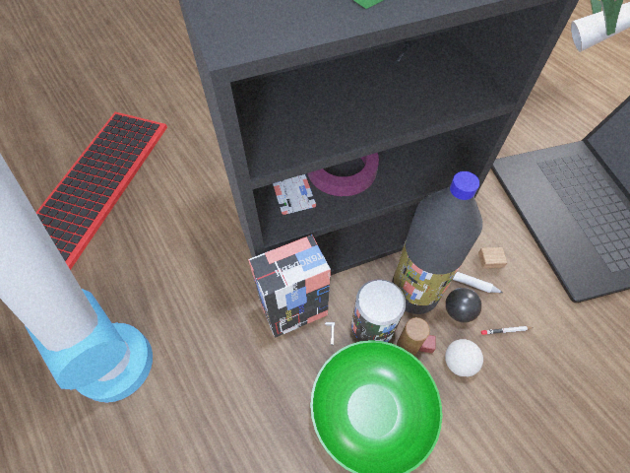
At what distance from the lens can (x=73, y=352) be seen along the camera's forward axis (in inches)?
21.17

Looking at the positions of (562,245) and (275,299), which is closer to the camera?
(275,299)

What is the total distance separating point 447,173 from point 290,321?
0.34 metres

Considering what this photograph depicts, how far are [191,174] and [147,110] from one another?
0.23 metres

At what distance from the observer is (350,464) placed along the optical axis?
604mm

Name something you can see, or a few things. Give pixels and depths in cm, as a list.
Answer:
- ball [464, 358]: 65.9 cm
- bottle [438, 242]: 55.5 cm
- box [292, 285]: 59.2 cm
- laptop [578, 206]: 85.2 cm

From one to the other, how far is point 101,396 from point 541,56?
748 mm

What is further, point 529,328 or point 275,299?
point 529,328

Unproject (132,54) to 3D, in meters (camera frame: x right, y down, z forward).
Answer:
(-0.469, -0.466, 1.118)

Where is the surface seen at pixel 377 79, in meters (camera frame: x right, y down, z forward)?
(0.084, -0.211, 0.586)

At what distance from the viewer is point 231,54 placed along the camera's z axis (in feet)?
1.23

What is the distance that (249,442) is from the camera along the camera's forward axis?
649 millimetres

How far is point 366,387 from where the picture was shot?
68.5cm

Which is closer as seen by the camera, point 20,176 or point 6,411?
point 6,411

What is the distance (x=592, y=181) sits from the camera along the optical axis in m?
0.89

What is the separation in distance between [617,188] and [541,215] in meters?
0.18

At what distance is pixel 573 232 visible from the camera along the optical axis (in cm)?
82.3

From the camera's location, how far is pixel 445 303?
2.412 ft
